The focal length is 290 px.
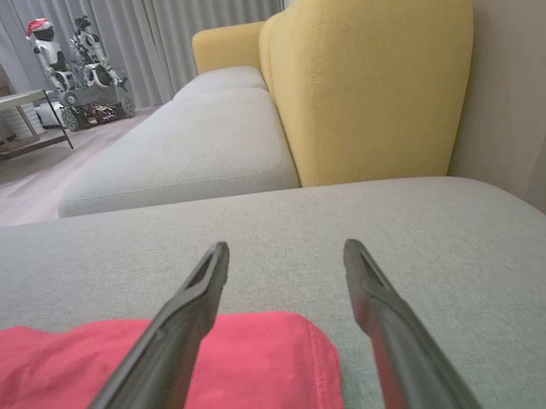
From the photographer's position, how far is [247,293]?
0.267 metres

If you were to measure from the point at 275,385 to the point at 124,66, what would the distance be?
402.4 cm

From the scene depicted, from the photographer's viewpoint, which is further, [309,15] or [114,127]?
[114,127]

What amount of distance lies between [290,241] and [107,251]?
22.8 centimetres

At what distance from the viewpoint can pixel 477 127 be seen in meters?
0.524

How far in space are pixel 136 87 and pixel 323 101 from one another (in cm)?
364.1

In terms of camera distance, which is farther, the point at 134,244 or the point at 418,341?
the point at 134,244

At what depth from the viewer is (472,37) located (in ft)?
1.565

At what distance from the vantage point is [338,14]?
46.4 centimetres

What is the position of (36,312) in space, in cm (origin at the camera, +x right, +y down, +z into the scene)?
(-23.7, 10.8, 27.9)

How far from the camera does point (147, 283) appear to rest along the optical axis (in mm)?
294

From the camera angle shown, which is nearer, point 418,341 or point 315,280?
point 418,341

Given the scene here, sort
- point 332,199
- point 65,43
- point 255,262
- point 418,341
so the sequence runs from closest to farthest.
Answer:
point 418,341, point 255,262, point 332,199, point 65,43

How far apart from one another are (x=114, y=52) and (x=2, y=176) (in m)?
2.011

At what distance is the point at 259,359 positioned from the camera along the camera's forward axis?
0.615ft

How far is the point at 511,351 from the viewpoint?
193 millimetres

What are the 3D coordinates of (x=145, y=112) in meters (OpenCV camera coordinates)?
(-1.403, -1.010, 3.278)

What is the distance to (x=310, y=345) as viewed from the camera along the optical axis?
0.621 feet

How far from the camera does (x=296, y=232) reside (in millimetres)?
344

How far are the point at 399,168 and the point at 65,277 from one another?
579 millimetres

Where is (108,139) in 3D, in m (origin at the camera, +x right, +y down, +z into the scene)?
(-1.373, -0.536, 2.459)

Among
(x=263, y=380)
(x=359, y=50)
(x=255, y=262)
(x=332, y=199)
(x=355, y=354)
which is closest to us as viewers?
(x=263, y=380)

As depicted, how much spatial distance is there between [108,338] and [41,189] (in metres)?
1.900
